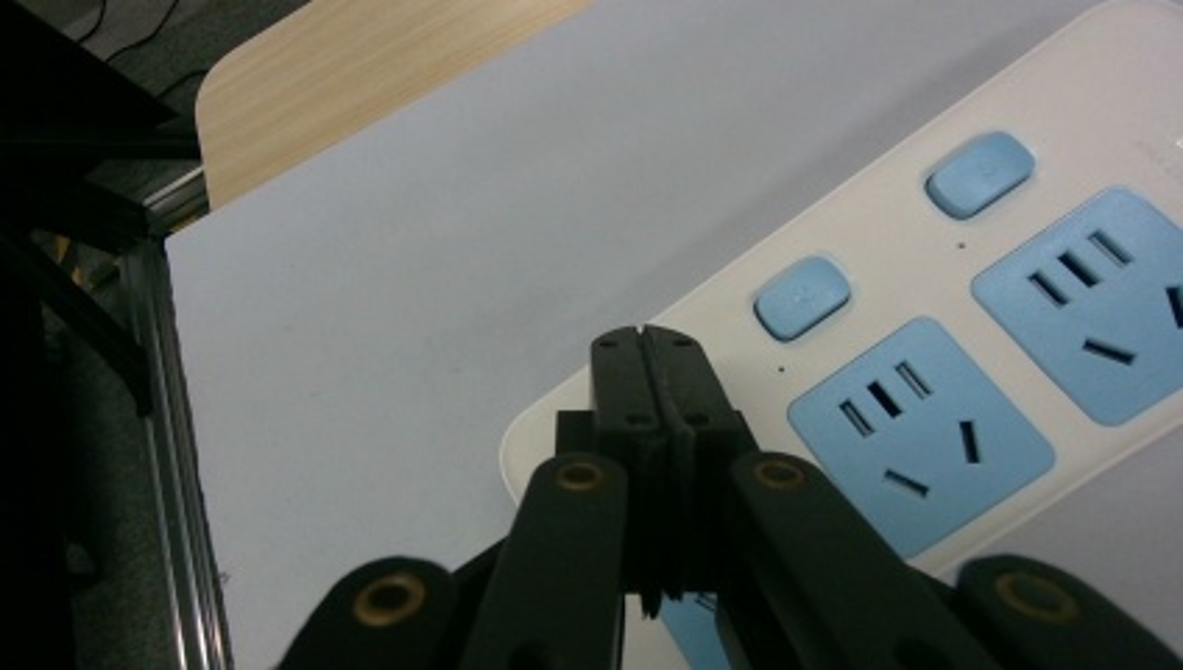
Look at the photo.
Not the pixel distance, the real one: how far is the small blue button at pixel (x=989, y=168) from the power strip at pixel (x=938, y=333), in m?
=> Around 0.034 metres, point to point.
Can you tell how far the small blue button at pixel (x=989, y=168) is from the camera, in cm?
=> 11.8 centimetres from the camera.
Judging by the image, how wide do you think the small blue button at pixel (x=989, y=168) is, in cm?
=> Maybe 1.2 centimetres.
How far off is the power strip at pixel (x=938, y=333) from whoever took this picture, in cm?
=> Roughly 11.5 centimetres.
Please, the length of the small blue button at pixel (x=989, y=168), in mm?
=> Roughly 19 millimetres at its longest.
